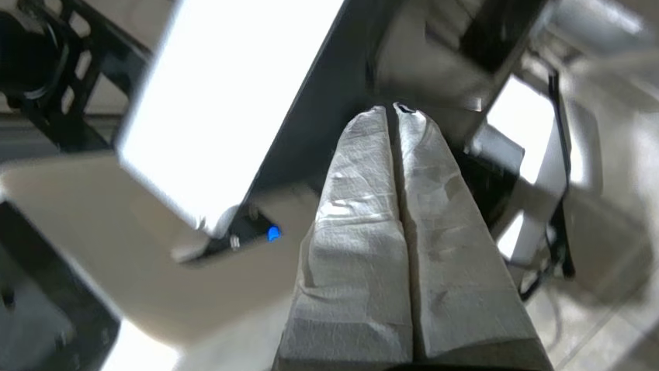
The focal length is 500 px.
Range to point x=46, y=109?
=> approximately 23 in
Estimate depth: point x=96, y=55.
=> approximately 22 in
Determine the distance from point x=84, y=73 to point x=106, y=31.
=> approximately 2 in
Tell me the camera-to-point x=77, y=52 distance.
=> approximately 22 in
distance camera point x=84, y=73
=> approximately 22 in
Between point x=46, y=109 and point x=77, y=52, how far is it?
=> approximately 3 in
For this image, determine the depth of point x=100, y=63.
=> approximately 22 in
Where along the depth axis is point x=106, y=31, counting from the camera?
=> approximately 21 in
